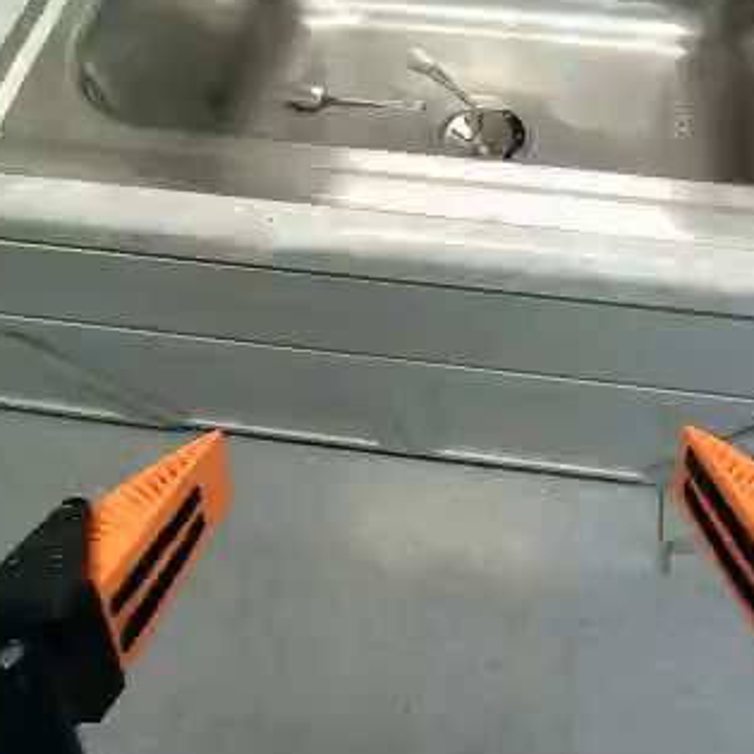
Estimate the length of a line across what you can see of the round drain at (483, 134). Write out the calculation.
Real span ≈ 8.8 cm
Edges: (439, 134), (527, 134)
Span in pixels = 527 − 439 = 88 px
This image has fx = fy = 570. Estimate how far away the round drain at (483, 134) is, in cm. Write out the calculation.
Depth = focal length × real span ÷ span in pixels = 570 × 8.8 ÷ 88 = 57.0 cm
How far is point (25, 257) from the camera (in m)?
0.378
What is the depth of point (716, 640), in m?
0.958
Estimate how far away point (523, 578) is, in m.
0.997
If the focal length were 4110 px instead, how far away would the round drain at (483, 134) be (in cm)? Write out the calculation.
Depth = focal length × real span ÷ span in pixels = 4110 × 8.8 ÷ 88 = 411.0 cm
